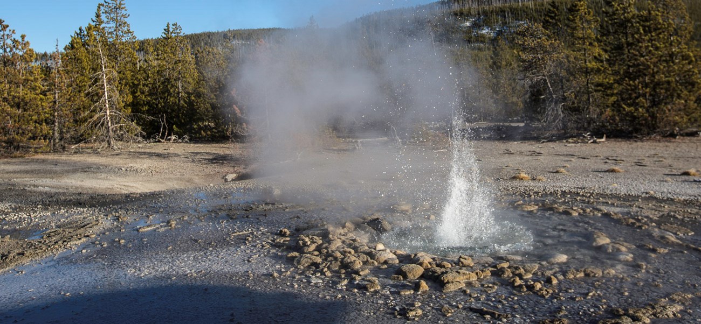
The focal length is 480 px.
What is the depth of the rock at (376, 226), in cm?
569.5
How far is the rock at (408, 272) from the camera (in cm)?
400.4
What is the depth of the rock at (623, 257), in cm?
430.1
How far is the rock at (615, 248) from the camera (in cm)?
453.9
